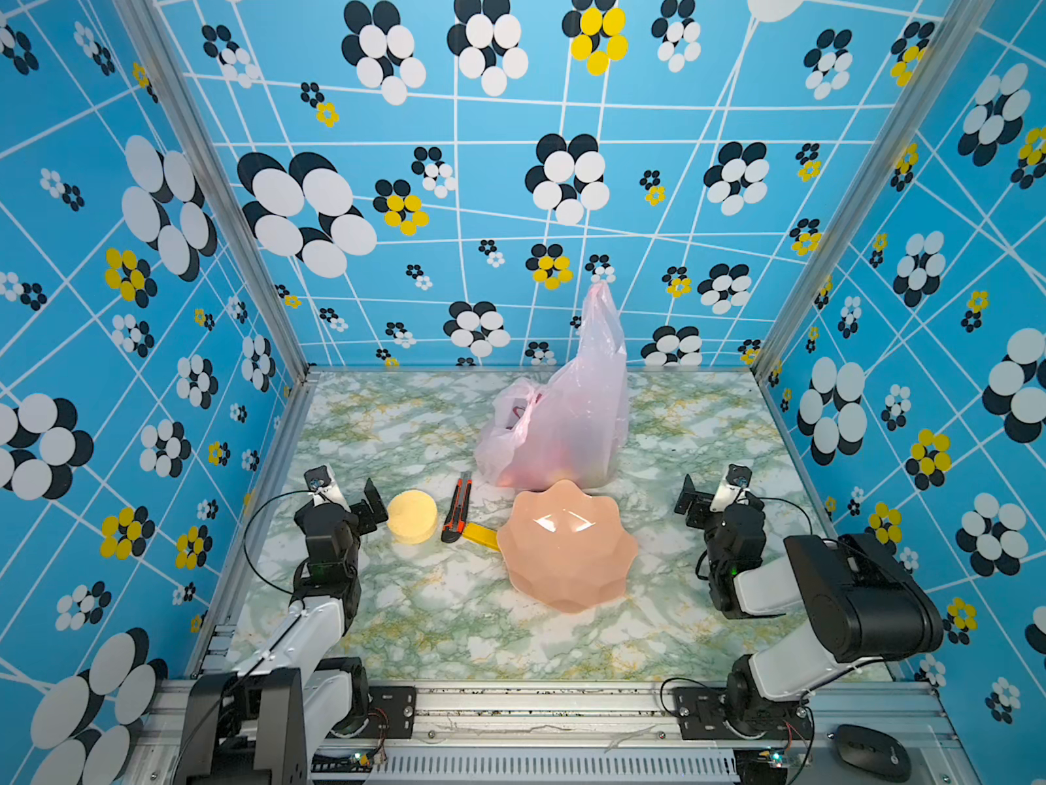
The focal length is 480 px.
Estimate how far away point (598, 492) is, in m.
1.002
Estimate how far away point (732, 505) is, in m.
0.745
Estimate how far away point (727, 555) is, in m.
0.744
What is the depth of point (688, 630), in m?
0.834
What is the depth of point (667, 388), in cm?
119.0
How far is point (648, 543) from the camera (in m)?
0.934
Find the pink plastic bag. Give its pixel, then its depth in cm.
(565, 427), 90.1 cm
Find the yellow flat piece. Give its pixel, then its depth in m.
(477, 534), 0.938 m
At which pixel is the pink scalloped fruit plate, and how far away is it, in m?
(564, 547), 0.927 m
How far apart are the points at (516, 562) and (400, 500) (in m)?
0.263
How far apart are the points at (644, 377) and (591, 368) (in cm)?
40.7
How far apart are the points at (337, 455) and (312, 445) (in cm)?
6.7
